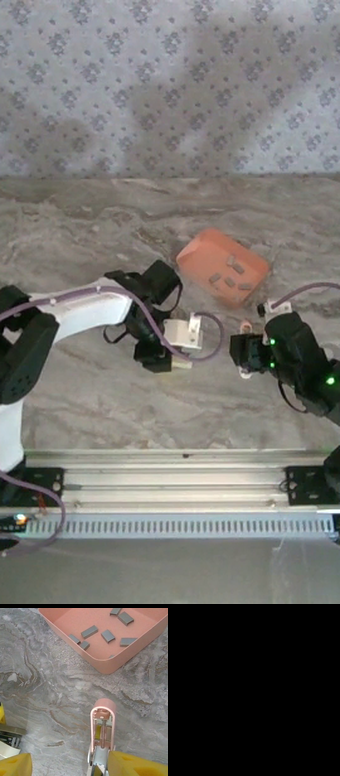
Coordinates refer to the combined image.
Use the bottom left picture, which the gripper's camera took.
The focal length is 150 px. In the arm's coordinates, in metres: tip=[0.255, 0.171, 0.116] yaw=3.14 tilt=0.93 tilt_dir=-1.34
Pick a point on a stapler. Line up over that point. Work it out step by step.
Stapler: pixel (103, 725)
Where the gripper would land: (93, 765)
Error right in the image ~ 0.018 m
Error up in the image ~ 0.035 m
Image right, in the arm's axes = (cos(yaw), sin(yaw)) = (cos(3.14), sin(3.14)) = (-1.000, 0.002)
Image up, in the arm's axes = (-sin(yaw), cos(yaw)) = (-0.002, -1.000)
Move = error right * image right + error up * image up = 0.018 * (-1.000, 0.002) + 0.035 * (-0.002, -1.000) = (-0.018, -0.035) m
Goal = tip + move = (0.255, 0.171) + (-0.018, -0.035) = (0.237, 0.136) m
Distance to move = sqrt((-0.018)**2 + (-0.035)**2) = 0.039 m
Lined up before the move (within 0.02 m)? 0.039 >= 0.02, so no
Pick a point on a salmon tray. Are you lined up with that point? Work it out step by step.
Salmon tray: pixel (106, 662)
Where the gripper would land: (93, 765)
Error right in the image ~ 0.031 m
Error up in the image ~ 0.113 m
Image right, in the arm's axes = (cos(yaw), sin(yaw)) = (cos(3.14), sin(3.14)) = (-1.000, 0.002)
Image up, in the arm's axes = (-sin(yaw), cos(yaw)) = (-0.002, -1.000)
Move = error right * image right + error up * image up = 0.031 * (-1.000, 0.002) + 0.113 * (-0.002, -1.000) = (-0.031, -0.113) m
Goal = tip + move = (0.255, 0.171) + (-0.031, -0.113) = (0.224, 0.058) m
Distance to move = sqrt((-0.031)**2 + (-0.113)**2) = 0.117 m
Lined up (within 0.02 m)? 0.117 >= 0.02, so no
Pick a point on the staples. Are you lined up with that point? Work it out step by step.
Staples: pixel (106, 635)
Where the gripper would land: (93, 765)
Error right in the image ~ 0.038 m
Error up in the image ~ 0.190 m
Image right, in the arm's axes = (cos(yaw), sin(yaw)) = (cos(3.14), sin(3.14)) = (-1.000, 0.002)
Image up, in the arm's axes = (-sin(yaw), cos(yaw)) = (-0.002, -1.000)
Move = error right * image right + error up * image up = 0.038 * (-1.000, 0.002) + 0.190 * (-0.002, -1.000) = (-0.038, -0.190) m
Goal = tip + move = (0.255, 0.171) + (-0.038, -0.190) = (0.217, -0.019) m
Distance to move = sqrt((-0.038)**2 + (-0.190)**2) = 0.194 m
Lined up (within 0.02 m)? 0.194 >= 0.02, so no
